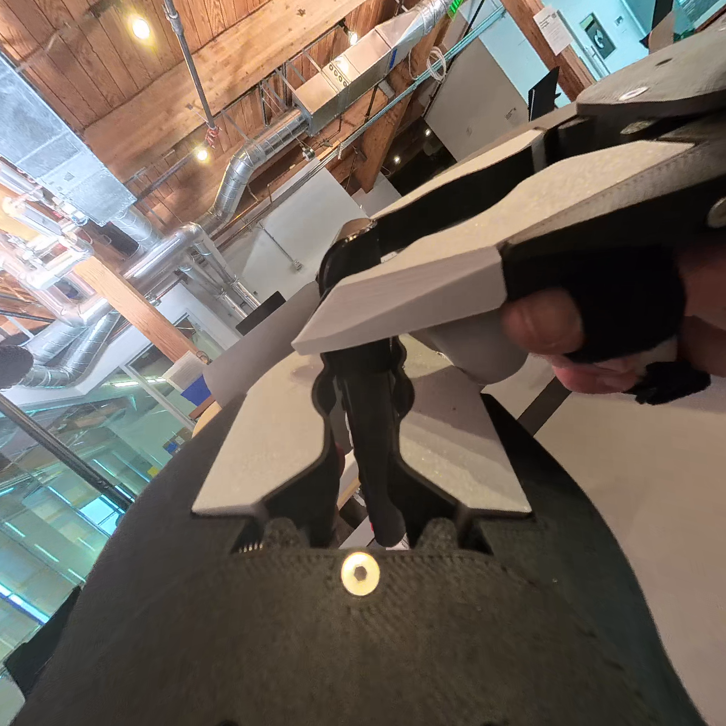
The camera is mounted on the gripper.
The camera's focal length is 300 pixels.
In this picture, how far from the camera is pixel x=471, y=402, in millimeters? I'd say 89 mm.
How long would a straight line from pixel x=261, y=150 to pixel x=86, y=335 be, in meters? Best guess: 2.463 m.
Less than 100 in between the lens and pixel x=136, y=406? No.
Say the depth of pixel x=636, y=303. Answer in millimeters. The camera is 73 mm from pixel x=636, y=303.
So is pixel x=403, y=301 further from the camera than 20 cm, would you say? No.
